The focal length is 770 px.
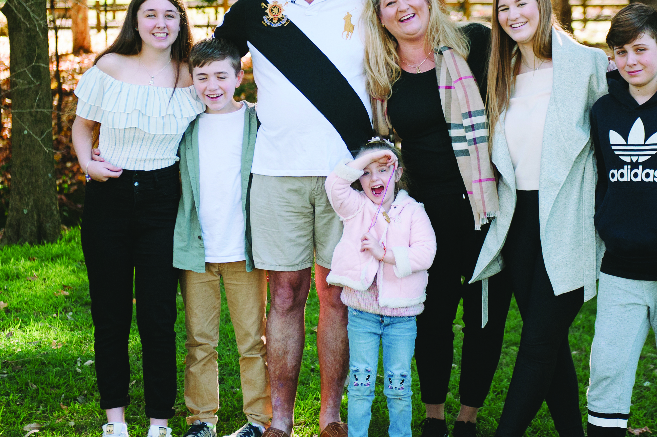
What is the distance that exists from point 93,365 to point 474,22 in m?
2.90

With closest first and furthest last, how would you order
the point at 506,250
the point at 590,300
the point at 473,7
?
1. the point at 506,250
2. the point at 590,300
3. the point at 473,7

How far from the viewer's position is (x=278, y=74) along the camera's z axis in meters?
3.37

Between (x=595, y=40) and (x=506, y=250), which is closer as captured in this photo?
(x=506, y=250)

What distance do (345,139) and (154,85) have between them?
2.88 ft

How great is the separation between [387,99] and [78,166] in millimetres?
6969

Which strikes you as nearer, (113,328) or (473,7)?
(113,328)

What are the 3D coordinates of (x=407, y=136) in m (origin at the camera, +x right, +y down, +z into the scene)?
(0.34, -0.35, 3.32)

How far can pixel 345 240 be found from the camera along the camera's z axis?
329 cm

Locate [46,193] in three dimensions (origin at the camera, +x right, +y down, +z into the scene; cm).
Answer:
(-244, -22, 691)

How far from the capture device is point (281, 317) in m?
3.53

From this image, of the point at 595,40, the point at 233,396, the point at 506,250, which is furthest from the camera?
the point at 595,40

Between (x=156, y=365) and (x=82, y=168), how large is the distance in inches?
35.8

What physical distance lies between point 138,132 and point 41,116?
3.73 m

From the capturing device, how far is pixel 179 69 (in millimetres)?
3531

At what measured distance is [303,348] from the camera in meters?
3.81

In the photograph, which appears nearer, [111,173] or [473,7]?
[111,173]

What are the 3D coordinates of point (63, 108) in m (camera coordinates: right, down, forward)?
(-3.29, -1.38, 9.85)

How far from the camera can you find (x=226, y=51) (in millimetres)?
3442

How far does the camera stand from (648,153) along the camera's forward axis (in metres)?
2.83

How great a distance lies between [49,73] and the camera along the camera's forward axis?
22.2 feet

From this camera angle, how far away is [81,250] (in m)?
6.77

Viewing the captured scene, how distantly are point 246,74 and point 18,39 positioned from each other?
570 cm
